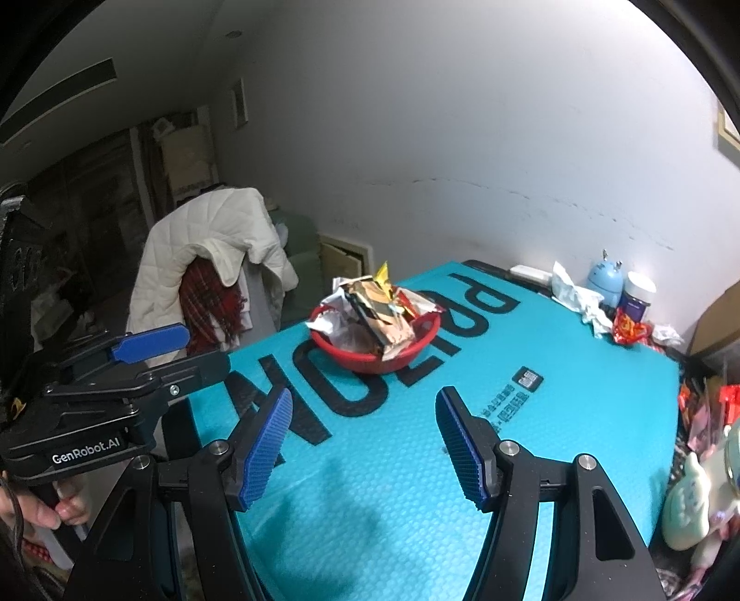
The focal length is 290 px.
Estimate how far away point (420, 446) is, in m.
0.275
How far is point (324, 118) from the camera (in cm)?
94.3
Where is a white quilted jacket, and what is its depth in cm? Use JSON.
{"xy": [219, 226], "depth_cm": 71.9}
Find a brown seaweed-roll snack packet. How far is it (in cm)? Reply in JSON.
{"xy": [368, 299], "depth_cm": 31.5}
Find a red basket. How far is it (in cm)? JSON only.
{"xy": [428, 324], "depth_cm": 37.2}
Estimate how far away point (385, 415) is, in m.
0.315
